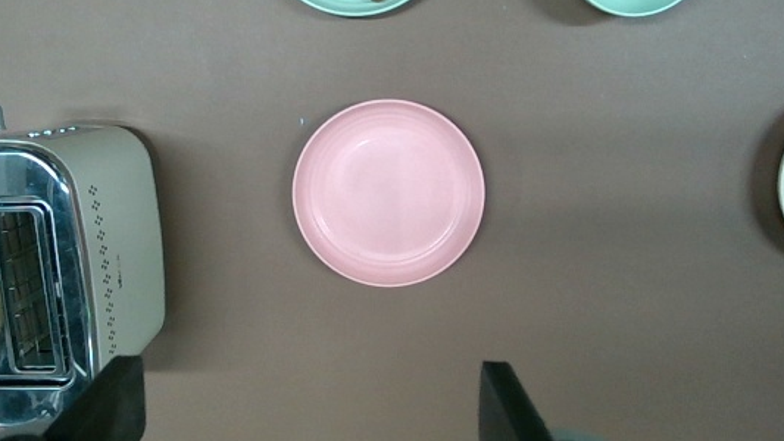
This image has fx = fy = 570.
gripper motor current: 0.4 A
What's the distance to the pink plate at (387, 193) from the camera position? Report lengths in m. 0.615 meters
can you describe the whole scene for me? a pink plate sits in the middle of a plain grey-brown surface, with a pale toaster with a shiny metal top on the left. parts of mint green dishes show along the top edge, and a bit of something pale pokes in on the right. two dark gripper fingers reach in from the bottom.
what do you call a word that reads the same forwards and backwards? a palindrome
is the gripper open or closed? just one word open
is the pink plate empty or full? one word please empty
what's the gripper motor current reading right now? the gripper motor current is 0.4 A.
